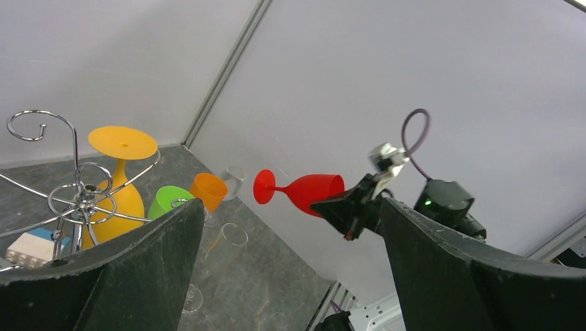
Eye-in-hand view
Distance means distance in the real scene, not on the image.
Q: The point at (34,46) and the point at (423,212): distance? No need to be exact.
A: Roughly 29 inches.
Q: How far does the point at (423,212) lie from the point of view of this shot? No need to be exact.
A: Roughly 16 inches.
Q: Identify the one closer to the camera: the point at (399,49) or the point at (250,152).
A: The point at (399,49).
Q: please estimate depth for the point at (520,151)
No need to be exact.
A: Roughly 28 inches.
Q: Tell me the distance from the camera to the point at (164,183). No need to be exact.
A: Roughly 34 inches.
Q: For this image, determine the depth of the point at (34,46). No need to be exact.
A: Roughly 21 inches.
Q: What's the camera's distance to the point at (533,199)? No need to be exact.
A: Roughly 29 inches.
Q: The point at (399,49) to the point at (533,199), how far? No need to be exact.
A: Roughly 20 inches.
